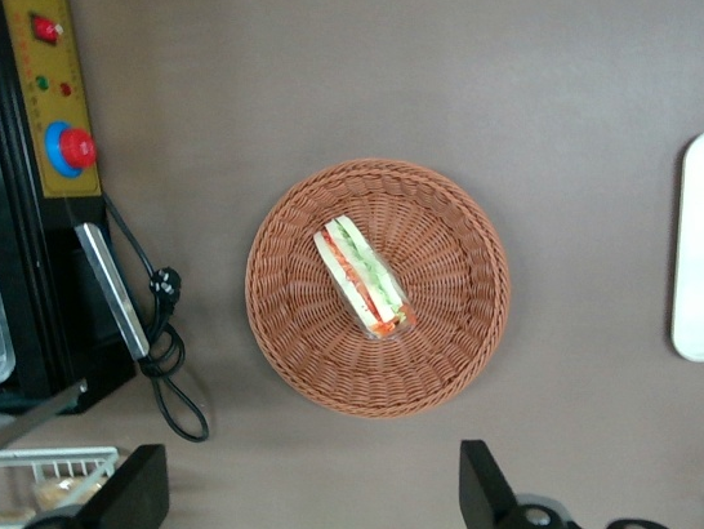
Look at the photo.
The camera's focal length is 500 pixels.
### From the camera, how far is the spot at pixel [524, 120]? Reply in plain English.
That's 55.6 cm.

### Kindly provide the distance between the basket seen at [459, 338] and the spot at pixel [491, 294]. Reply in plain English.
They're about 6.8 cm apart.

### Tell me the distance from the viewpoint to the sandwich seen at [365, 278]. Reply in plain English.
Depth: 51.4 cm.

